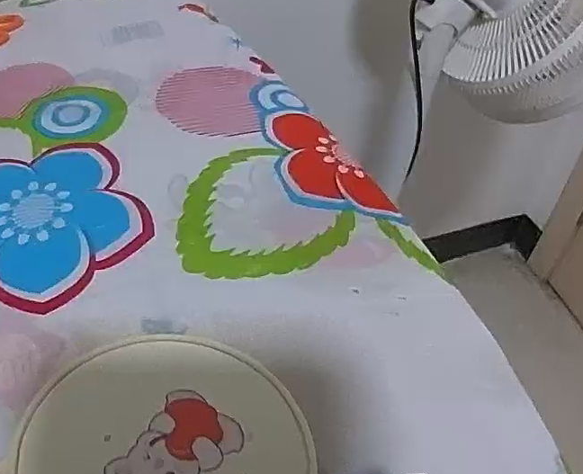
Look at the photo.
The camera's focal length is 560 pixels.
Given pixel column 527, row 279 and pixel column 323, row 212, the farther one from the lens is pixel column 527, row 279.
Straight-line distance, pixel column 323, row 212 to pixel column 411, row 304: 4.6 centimeters.
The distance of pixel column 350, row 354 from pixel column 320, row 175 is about 8.0 centimeters.
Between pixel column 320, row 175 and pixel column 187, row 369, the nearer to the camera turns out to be pixel column 187, row 369.
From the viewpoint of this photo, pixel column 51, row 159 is 20.4 centimeters away.
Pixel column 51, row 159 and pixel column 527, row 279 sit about 122.8 centimeters from each other.
